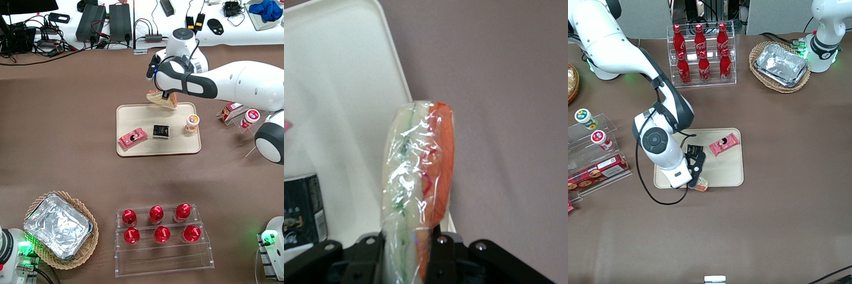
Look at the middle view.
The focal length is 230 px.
The camera sees the spot at x=553, y=186 at a depth of 25.5 cm.
From where the picture was taken, the small black box @ x=291, y=214 is about 22.7 cm away.
The distance between the camera and the spot at x=408, y=65 comes out to 25.3 cm.
